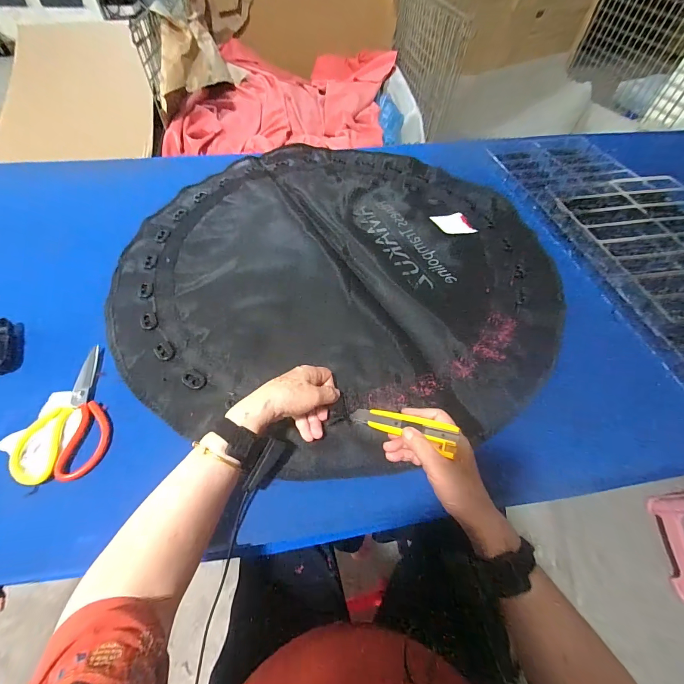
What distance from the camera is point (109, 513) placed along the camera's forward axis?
0.437 m

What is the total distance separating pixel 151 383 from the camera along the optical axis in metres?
0.515

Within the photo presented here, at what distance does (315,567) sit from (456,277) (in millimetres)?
584

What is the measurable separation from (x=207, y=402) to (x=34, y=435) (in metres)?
0.227

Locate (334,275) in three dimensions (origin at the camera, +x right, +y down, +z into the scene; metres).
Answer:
(-0.017, -0.139, 0.675)

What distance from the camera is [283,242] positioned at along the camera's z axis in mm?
731

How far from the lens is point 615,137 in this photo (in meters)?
0.957

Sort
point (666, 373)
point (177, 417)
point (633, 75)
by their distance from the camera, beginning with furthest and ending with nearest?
1. point (633, 75)
2. point (666, 373)
3. point (177, 417)

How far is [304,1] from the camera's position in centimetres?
177.4

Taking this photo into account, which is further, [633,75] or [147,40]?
[633,75]

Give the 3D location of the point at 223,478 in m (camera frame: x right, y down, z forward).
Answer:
(-0.132, 0.152, 0.362)

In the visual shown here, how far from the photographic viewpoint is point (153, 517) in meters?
0.328

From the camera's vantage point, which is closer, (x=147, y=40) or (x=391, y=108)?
(x=147, y=40)

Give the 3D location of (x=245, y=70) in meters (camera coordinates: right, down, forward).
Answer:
(-0.523, -1.479, 1.763)

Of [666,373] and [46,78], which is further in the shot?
[46,78]

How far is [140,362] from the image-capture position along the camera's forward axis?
0.540 meters

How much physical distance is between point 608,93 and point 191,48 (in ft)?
7.486

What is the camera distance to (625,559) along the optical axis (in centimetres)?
98.3

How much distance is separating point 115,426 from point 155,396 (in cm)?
6.4

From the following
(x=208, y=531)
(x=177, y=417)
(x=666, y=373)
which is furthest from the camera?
(x=666, y=373)

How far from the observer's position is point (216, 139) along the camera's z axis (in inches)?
55.87

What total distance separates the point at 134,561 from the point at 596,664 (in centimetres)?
43.9

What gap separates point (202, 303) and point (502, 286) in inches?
23.19
